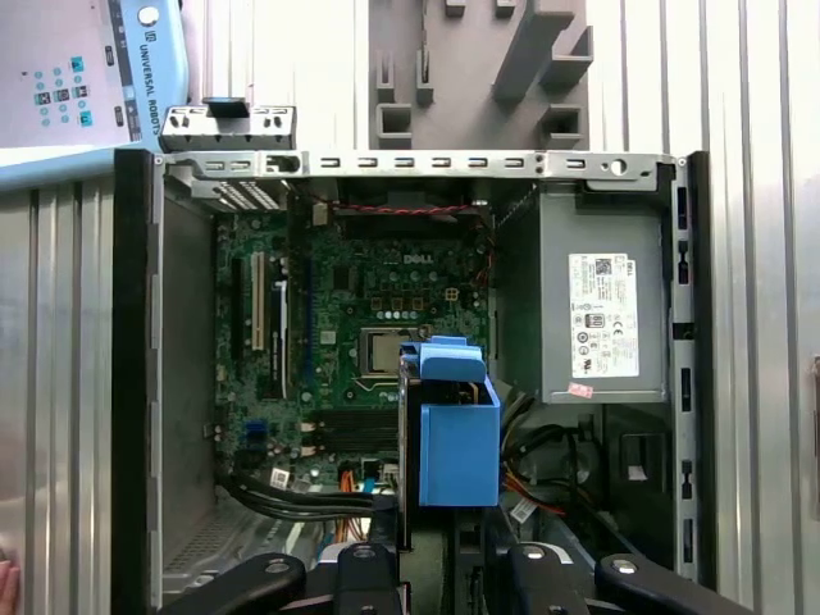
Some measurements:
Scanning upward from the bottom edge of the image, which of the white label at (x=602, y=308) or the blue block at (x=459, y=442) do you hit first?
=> the blue block
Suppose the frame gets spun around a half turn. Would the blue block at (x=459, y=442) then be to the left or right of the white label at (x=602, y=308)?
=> right
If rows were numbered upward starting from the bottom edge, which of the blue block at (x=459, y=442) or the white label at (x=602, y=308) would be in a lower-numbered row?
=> the blue block
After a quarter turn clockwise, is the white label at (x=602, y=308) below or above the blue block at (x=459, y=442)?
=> below
